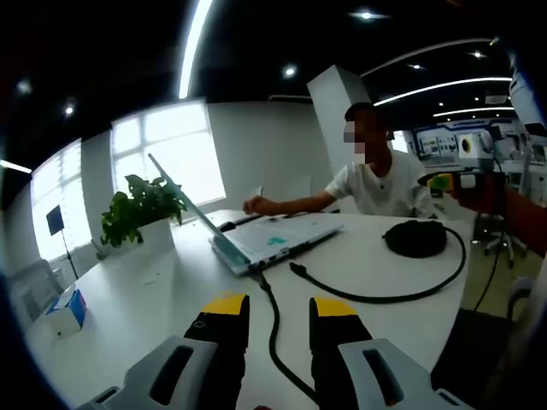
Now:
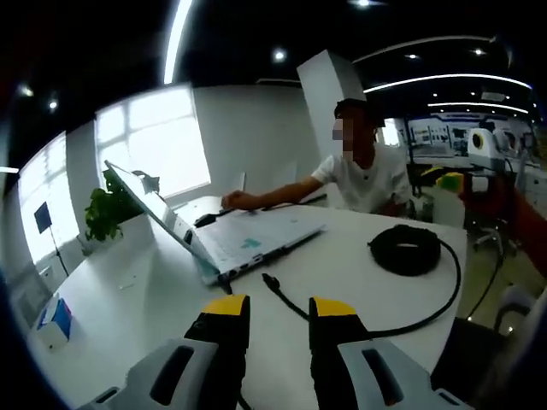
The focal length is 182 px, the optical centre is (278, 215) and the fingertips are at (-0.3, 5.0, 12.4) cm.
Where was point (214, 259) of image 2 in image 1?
[242, 252]
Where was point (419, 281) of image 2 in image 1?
[428, 261]
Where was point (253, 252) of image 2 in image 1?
[280, 246]
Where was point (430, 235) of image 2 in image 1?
[436, 225]
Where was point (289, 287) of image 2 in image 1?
[315, 273]
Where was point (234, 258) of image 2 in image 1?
[261, 252]
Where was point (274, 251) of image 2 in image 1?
[299, 245]
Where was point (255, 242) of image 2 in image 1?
[280, 239]
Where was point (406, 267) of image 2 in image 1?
[416, 251]
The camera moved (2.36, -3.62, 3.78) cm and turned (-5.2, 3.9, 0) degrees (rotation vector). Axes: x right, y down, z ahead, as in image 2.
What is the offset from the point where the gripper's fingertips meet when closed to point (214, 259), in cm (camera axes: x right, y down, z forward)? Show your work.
Same point in image 1: (242, 252)
Lens distortion: small
Without the rotation = (242, 252) rotated by (5.2, -3.9, 0) degrees = (230, 236)
Disparity in y = 236 − 259 = -23 px
Pixels from centre = 236 − 215 = 21 px
Depth = (focal length × move down − pixels from centre × move ahead) ÷ disparity = (182 × (-3.62) − 21 × 3.78) ÷ (-23) = (-658.84 − 79.38) ÷ (-23) = -738.22 ÷ (-23) = 32.1 cm
Right of the camera ≈ -12.1 cm
Down from the camera ≈ 8.2 cm
From the fingertips = (right, down, depth) − fingertips = (-12.1, 8.2, 32.1) − (-0.3, 5.0, 12.4) = (-11.8, 3.2, 19.7) cm
If I closed now, would that point be between the fingertips? no
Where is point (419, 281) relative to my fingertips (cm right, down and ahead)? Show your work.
Same point in image 1: (428, 261)
Lens distortion: too large to triangulate
Depth by eye ≈ 16.7 cm
Right of the camera ≈ 17.8 cm
Down from the camera ≈ 8.3 cm
From the fingertips = (right, down, depth) − fingertips = (17.8, 8.3, 16.7) − (-0.3, 5.0, 12.4) = (18.1, 3.3, 4.3) cm
If I closed now, would that point be between the fingertips? no
